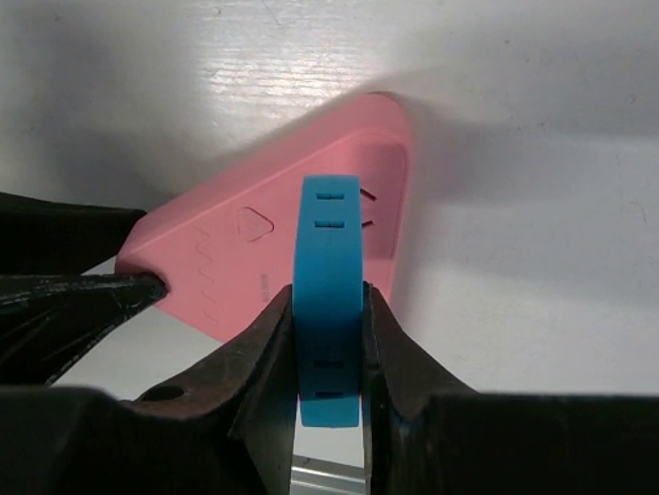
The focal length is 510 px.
The camera is separated from point (122, 170) by twenty-five centimetres.
Depth comparison of point (184, 250) and point (333, 379): the farther is point (184, 250).
The distance from the camera to point (347, 109) is nineteen centimetres.
In camera coordinates, point (302, 346) has a depth of ten centimetres.
From the viewpoint of this photo, point (482, 338) is twenty-five centimetres away.
Point (295, 156) has a depth from the camera of eighteen centimetres.
